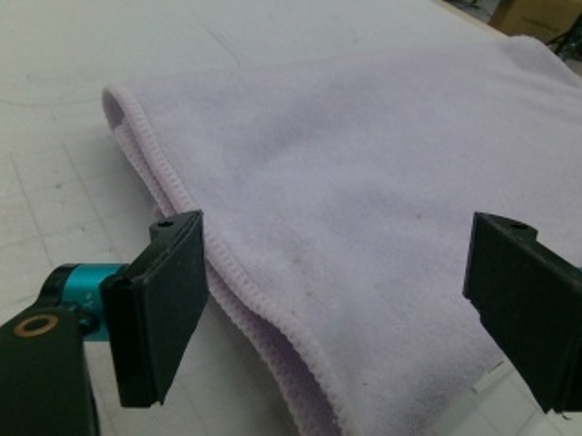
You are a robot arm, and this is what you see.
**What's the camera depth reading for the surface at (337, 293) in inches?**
5.2 in

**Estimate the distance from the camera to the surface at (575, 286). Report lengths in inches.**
2.6 in

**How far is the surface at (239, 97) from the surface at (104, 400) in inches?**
5.4 in

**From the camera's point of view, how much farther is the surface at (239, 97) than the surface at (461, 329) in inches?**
2.0 in

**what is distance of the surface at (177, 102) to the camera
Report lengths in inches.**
6.7 in

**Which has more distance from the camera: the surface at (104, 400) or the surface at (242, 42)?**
the surface at (242, 42)

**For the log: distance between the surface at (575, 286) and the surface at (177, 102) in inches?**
6.1 in

